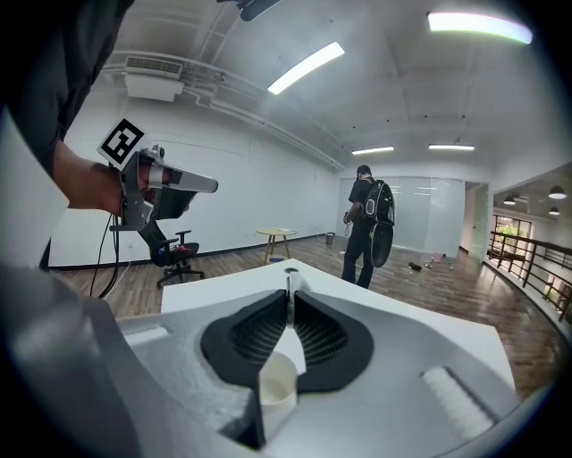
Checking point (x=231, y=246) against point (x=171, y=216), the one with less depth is point (x=171, y=216).
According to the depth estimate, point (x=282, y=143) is 9.9 ft from the camera.
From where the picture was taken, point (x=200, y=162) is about 6.3 ft away.
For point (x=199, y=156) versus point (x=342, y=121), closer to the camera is point (x=199, y=156).
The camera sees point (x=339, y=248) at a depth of 10.9 ft.
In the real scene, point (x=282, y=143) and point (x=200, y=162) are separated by 6.4 ft, point to point.
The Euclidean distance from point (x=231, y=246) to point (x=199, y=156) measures 5.8 ft.
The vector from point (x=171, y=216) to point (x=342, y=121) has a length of 13.7 ft.
